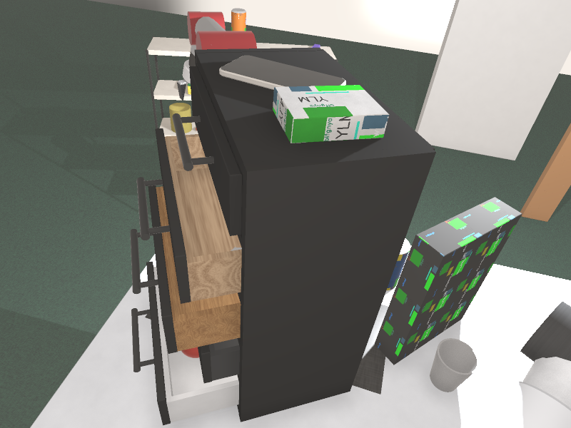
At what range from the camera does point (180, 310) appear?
58.2 centimetres

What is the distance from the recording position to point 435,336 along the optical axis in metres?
0.829

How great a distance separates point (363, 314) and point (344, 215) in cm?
20.4

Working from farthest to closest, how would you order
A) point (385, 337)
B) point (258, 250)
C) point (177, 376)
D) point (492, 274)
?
point (492, 274)
point (385, 337)
point (177, 376)
point (258, 250)

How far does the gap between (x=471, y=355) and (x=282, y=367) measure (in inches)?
14.07

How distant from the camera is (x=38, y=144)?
2.481m

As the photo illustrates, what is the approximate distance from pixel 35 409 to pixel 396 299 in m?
1.236

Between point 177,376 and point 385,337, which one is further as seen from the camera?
point 385,337

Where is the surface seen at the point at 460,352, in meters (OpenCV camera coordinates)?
(0.318, 0.250, 0.741)

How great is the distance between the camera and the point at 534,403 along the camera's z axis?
0.434 m

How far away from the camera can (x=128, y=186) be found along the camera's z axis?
7.312 ft

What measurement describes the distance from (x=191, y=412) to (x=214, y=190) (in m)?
0.355

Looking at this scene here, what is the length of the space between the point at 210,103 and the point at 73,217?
5.819ft

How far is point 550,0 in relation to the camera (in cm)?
222.2

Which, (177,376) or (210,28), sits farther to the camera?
(210,28)

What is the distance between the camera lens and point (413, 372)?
0.766 m

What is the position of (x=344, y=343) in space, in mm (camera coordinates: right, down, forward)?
(88, 194, 611)

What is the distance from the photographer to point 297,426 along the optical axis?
673mm

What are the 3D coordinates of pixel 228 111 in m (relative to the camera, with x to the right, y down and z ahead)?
(-0.064, -0.113, 0.452)

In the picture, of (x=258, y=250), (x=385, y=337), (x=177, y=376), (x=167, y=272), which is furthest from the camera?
(x=385, y=337)

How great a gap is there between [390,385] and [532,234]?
184.9 centimetres

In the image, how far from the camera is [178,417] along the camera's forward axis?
645mm
